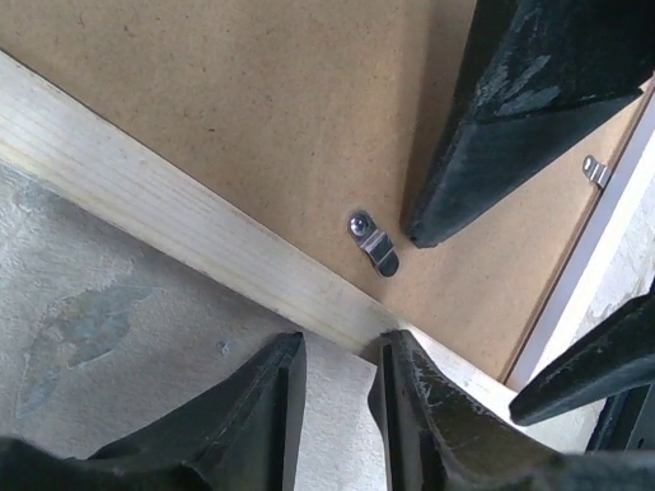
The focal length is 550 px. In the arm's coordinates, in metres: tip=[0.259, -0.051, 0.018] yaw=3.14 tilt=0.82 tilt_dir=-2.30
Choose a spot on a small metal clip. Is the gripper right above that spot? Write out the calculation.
Small metal clip: at (374, 241)
Going straight down, the gripper lands at: (344, 344)
Gap right in the image ≈ 0.012 m
Gap up in the image ≈ 0.027 m
Image right, in the arm's axes = (cos(yaw), sin(yaw)) = (cos(3.14), sin(3.14)) = (-1.000, 0.002)
Image up, in the arm's axes = (-sin(yaw), cos(yaw)) = (-0.002, -1.000)
Move = gap right × image right + gap up × image up = 0.012 × (-1.000, 0.002) + 0.027 × (-0.002, -1.000) = (-0.012, -0.027) m
New position = tip + move = (0.259, -0.051) + (-0.012, -0.027) = (0.247, -0.078) m
Distance to move = √((-0.012)² + (-0.027)²) = 0.030 m
Lined up (within 0.02 m)? 0.030 ≥ 0.02, so no
